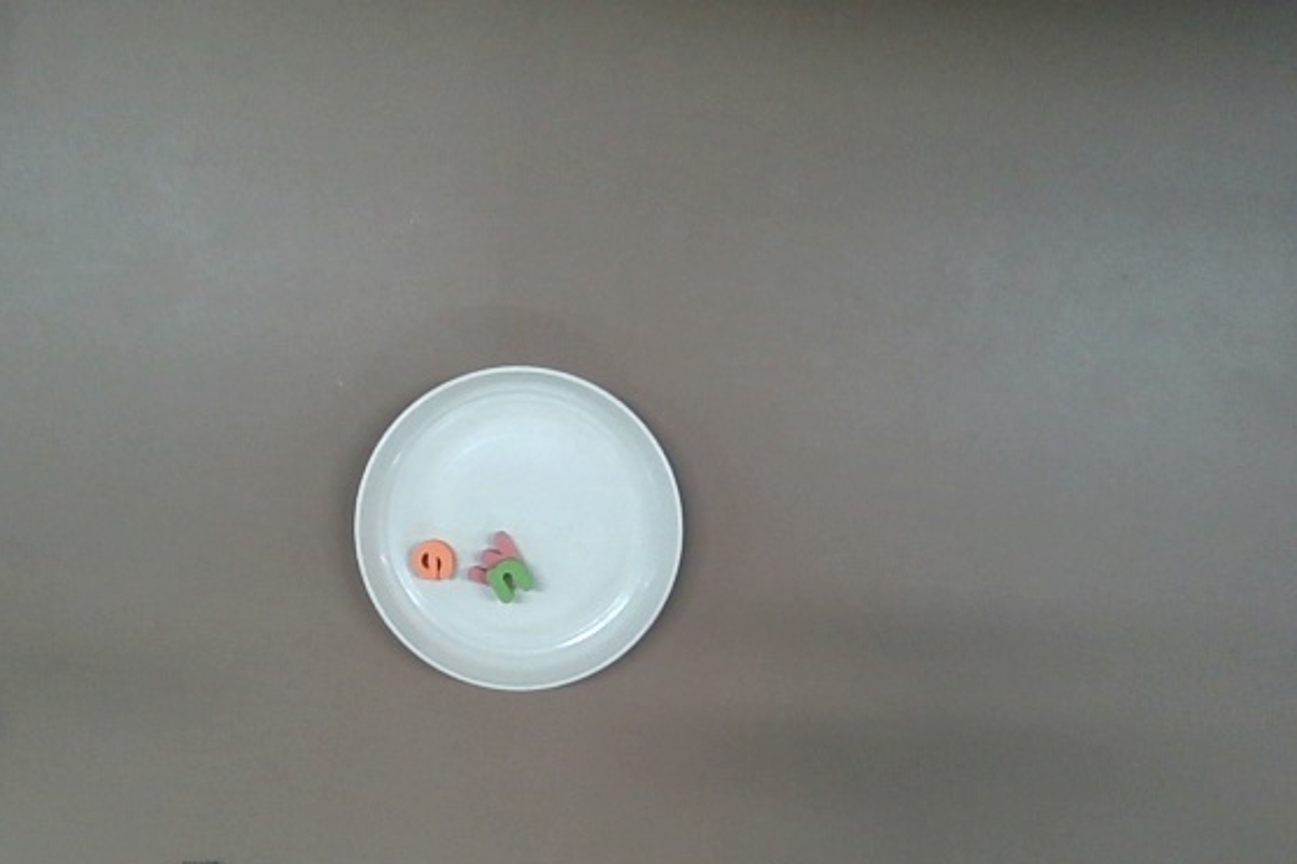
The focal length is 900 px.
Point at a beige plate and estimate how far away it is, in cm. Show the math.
Pixel: (576, 452)
Edges: (355, 528), (683, 528)
Span in pixels = 683 − 355 = 328 px
Real span ≈ 19.9 cm
Depth = focal length × real span / span in pixels = 900 × 19.9 / 328 = 54.6 cm
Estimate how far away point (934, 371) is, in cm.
55.0
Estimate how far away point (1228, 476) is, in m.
0.561
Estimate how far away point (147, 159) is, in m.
0.529
